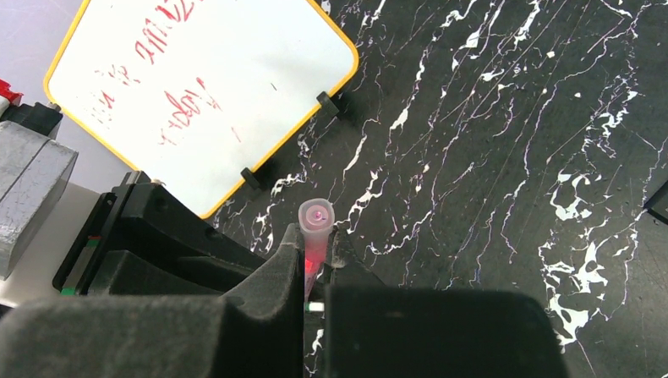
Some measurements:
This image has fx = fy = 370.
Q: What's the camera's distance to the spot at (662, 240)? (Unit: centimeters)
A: The camera is separated from the spot at (662, 240) by 25.6 centimeters.
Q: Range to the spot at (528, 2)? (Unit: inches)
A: From the viewpoint of this photo, the spot at (528, 2) is 14.0 inches away.
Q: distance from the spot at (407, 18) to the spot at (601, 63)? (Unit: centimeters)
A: The vector from the spot at (407, 18) to the spot at (601, 63) has a length of 21.8 centimeters.
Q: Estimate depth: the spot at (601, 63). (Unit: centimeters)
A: Seen from the camera, the spot at (601, 63) lies at a depth of 30.5 centimeters.
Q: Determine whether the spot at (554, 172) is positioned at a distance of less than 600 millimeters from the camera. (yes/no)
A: Yes
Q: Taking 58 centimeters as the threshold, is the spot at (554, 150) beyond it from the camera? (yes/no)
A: No
